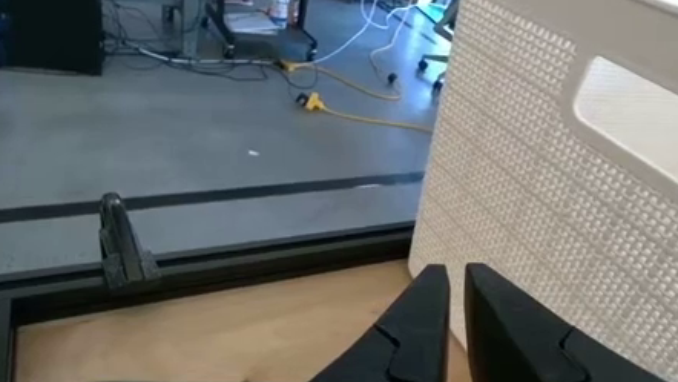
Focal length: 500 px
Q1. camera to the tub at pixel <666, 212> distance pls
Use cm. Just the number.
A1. 15.0

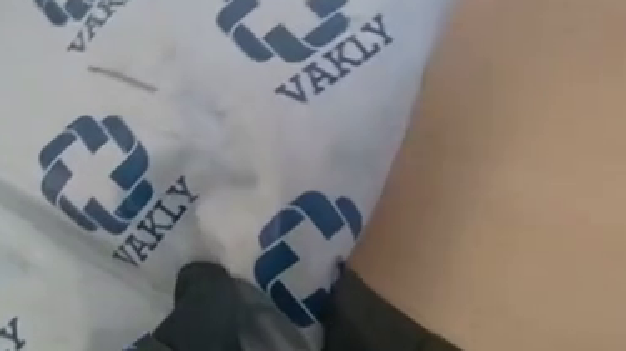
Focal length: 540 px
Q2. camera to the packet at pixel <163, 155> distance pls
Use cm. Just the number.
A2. 9.6

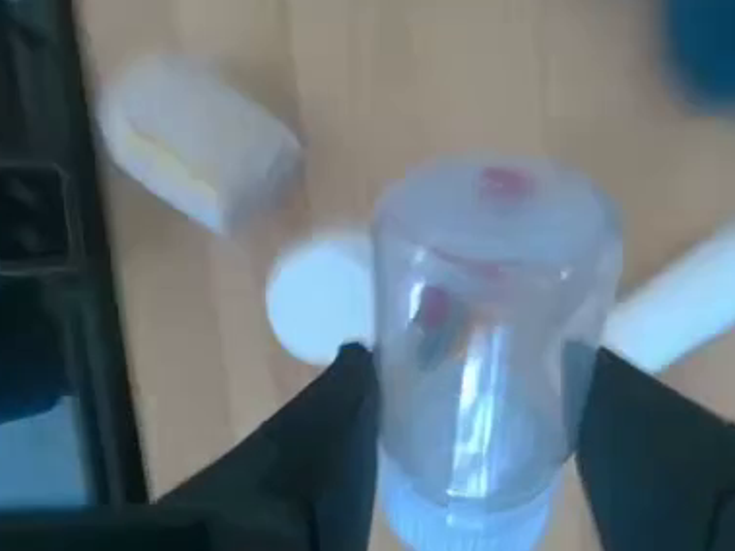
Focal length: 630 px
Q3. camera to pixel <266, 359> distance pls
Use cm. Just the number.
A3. 25.7

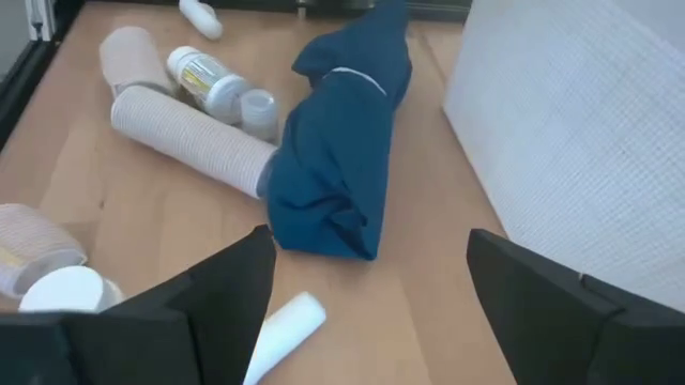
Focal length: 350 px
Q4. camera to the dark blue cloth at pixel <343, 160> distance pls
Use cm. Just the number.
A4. 25.6

